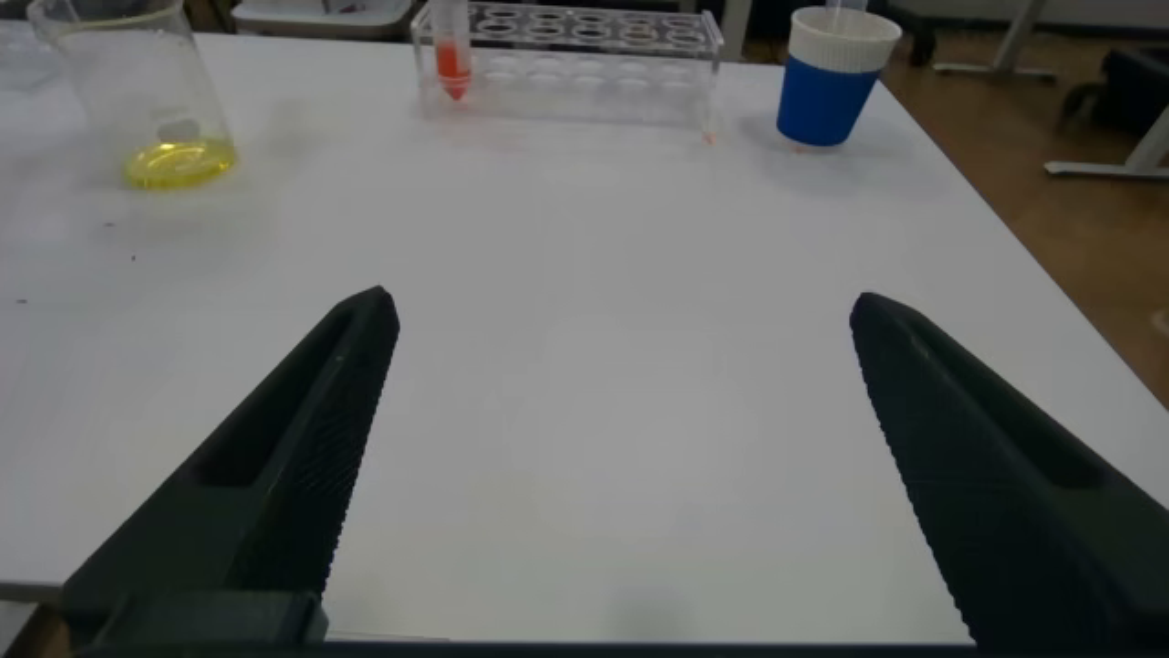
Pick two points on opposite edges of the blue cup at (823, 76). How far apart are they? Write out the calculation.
Real size ≈ 6.4 cm
Opposite edges: (786, 70), (873, 84)
Size in the image = √((873 - 786)² + (84 - 70)²) = 88 px
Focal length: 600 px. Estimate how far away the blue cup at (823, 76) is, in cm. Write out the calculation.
Distance = focal length · real size / size in the image = 600 · 6.4 / 88 = 43.6 cm
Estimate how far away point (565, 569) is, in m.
0.230
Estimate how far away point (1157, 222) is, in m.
1.819
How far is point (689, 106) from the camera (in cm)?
51.1
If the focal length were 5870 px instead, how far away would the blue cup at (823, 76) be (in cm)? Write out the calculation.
Distance = focal length · real size / size in the image = 5870 · 6.4 / 88 = 426.9 cm
